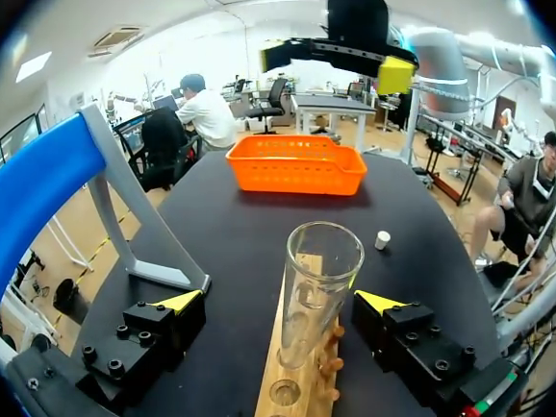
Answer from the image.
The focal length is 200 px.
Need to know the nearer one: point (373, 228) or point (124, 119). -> Point (373, 228) is the nearer one.
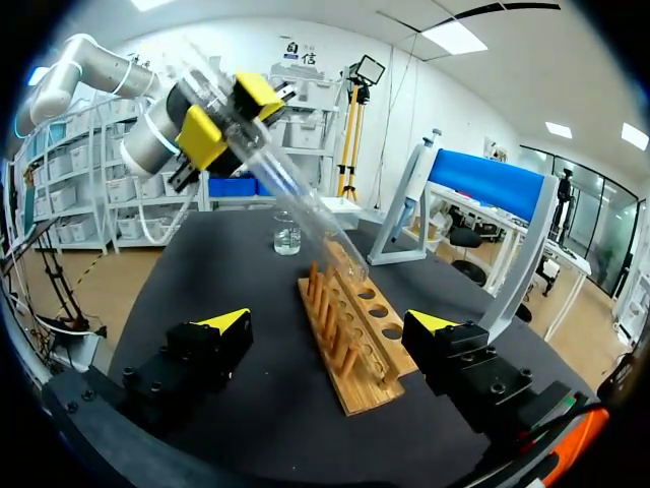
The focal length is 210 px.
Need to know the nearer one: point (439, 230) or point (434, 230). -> Point (434, 230) is the nearer one.
